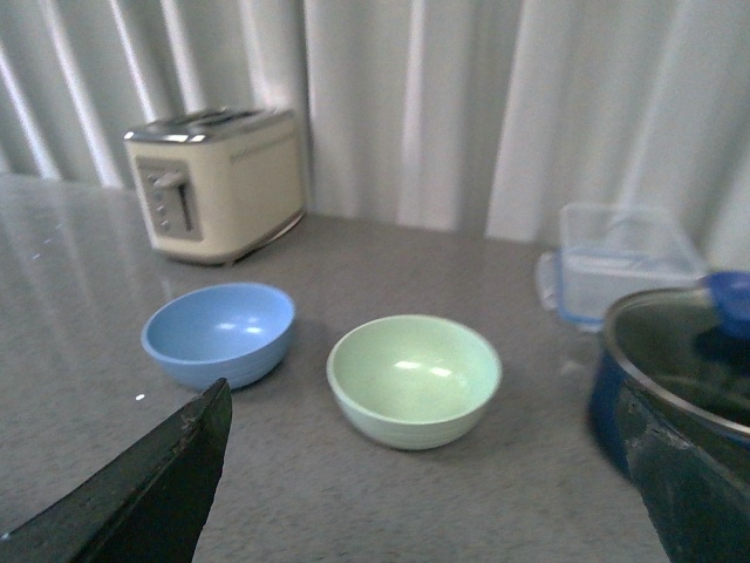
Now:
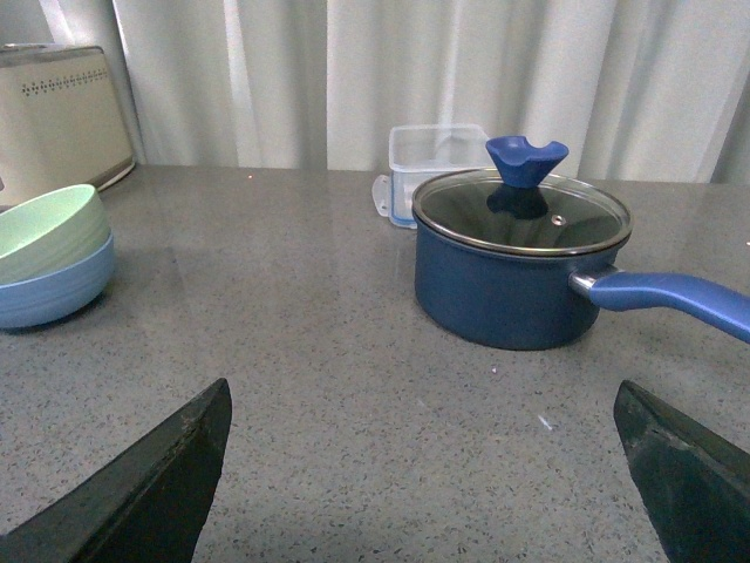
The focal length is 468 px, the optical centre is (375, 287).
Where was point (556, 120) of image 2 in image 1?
out of view
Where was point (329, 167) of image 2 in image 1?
[489, 233]
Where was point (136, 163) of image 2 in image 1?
[305, 213]
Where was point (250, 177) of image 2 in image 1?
[409, 238]
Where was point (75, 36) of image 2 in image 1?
[273, 101]
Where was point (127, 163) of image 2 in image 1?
[297, 213]
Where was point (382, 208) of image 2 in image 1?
[548, 297]
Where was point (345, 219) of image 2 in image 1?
[506, 304]
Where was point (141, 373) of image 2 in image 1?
[308, 466]
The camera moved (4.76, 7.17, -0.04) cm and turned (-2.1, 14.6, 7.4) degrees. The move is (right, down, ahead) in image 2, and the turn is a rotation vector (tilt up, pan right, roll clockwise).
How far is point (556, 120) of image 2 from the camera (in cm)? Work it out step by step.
Same point in image 1: out of view, so can't triangulate
Estimated depth ~ 66.9 cm
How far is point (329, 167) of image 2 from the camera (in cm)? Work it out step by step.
Same point in image 1: (489, 233)
Lens distortion: small
Corrected for the turn = (489, 233) rotated by (2.1, -14.6, -7.4) degrees = (359, 211)
Parallax in y = 211 - 167 = 44 px
Pixels from centre = 211 - 287 = -76 px
Depth = (focal length * move down - pixels from centre * move ahead) / parallax = (468 * 7.17 - (-76) * (-0.04)) / 44 = (3355.56 - 3.04) / 44 = 3352.52 / 44 = 76.2 cm
